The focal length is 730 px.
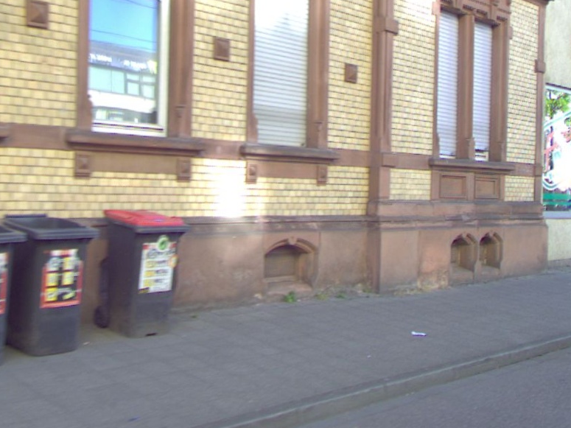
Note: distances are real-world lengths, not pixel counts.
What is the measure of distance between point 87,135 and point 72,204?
0.63 m

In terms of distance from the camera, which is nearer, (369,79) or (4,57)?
(4,57)

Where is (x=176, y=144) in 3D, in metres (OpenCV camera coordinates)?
(-1.11, -0.68, 7.32)

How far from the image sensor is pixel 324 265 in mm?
9081

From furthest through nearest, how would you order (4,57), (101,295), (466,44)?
(466,44), (101,295), (4,57)

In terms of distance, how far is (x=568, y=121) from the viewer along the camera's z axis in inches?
590

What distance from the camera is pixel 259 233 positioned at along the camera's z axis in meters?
8.23

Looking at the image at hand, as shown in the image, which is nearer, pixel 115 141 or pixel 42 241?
pixel 42 241

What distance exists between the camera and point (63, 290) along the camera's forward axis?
563cm

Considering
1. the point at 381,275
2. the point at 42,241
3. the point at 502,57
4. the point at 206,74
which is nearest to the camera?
the point at 42,241

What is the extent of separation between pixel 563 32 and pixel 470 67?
11.0ft

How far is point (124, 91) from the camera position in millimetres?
8581

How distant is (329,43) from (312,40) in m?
0.22

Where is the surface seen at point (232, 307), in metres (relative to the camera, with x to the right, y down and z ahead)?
(-0.58, 0.96, 7.82)

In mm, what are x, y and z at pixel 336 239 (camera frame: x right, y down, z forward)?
(602, 305, 9246)

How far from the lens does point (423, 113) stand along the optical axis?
412 inches

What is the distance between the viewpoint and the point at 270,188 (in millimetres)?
8489

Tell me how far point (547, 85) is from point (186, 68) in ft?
27.1

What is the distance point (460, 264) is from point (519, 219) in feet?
5.69

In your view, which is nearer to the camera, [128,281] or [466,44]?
[128,281]

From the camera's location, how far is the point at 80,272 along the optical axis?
5718 millimetres

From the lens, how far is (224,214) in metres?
7.93

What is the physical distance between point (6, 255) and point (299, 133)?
15.5ft
